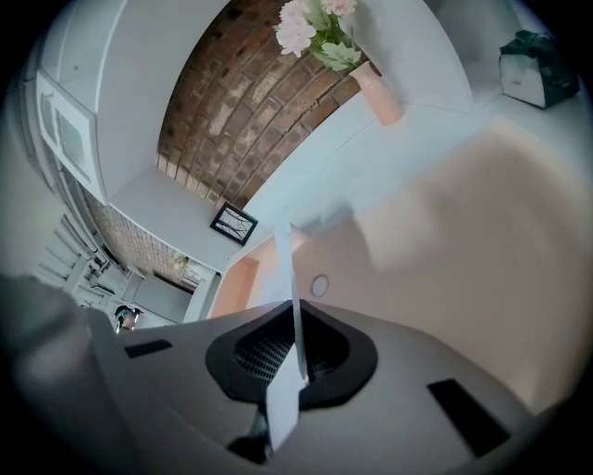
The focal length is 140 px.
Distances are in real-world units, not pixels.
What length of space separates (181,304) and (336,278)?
255.2 cm

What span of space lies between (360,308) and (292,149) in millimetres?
478

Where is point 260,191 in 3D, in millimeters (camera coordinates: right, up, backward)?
(-128, 162, -470)

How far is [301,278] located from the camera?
7.71 inches

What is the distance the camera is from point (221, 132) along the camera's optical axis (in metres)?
0.378

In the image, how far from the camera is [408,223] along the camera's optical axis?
0.378 feet

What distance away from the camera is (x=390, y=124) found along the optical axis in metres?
0.210

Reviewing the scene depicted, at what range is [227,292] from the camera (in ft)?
0.869

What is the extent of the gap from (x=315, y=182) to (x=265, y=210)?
247 millimetres

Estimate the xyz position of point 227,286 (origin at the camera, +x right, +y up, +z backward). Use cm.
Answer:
(-14.4, -10.3, -27.0)

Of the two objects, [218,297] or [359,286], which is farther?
[218,297]

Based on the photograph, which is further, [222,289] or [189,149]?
[189,149]

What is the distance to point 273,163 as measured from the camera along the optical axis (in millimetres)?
463

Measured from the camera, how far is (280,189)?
45.2cm

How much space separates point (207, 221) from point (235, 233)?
123 mm

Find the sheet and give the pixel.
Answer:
[289,278]

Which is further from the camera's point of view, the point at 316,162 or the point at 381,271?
the point at 316,162

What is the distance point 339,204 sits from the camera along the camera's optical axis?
21.5 centimetres
